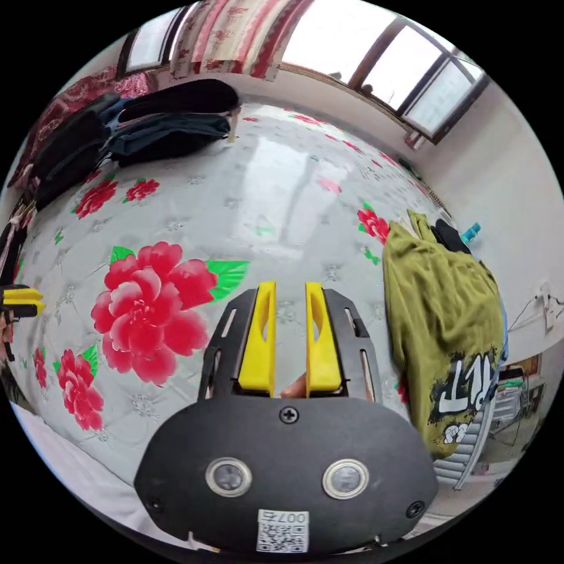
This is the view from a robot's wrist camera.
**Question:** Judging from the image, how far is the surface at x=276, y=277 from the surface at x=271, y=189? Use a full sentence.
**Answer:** A straight line from the surface at x=276, y=277 to the surface at x=271, y=189 would be 23.4 centimeters long.

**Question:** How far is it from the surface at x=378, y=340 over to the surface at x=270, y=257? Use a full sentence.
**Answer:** The distance from the surface at x=378, y=340 to the surface at x=270, y=257 is 25.2 centimeters.

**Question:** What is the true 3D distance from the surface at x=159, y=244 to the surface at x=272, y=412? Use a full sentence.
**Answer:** Measured point to point, the surface at x=159, y=244 and the surface at x=272, y=412 are 29.9 centimeters apart.

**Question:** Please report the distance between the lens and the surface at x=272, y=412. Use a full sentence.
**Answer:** The camera sees the surface at x=272, y=412 at a depth of 4.5 centimeters.

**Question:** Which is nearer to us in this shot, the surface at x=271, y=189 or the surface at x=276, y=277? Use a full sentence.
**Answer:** For the surface at x=271, y=189 versus the surface at x=276, y=277, closer to the camera is the surface at x=276, y=277.

